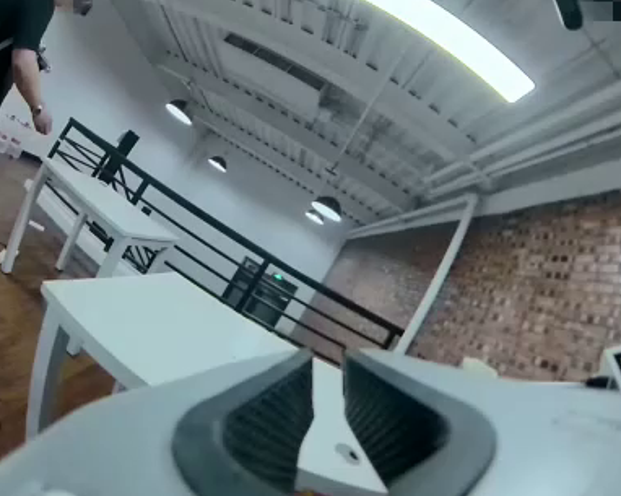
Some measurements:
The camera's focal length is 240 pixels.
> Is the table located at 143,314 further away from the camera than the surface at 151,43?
no
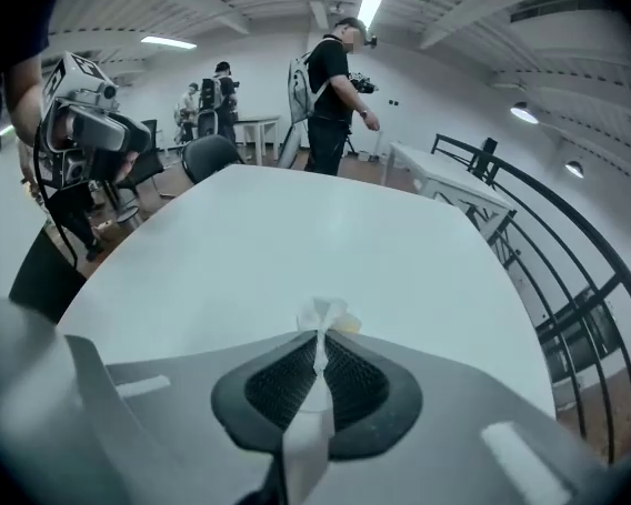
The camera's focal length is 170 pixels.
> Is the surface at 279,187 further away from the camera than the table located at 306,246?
yes
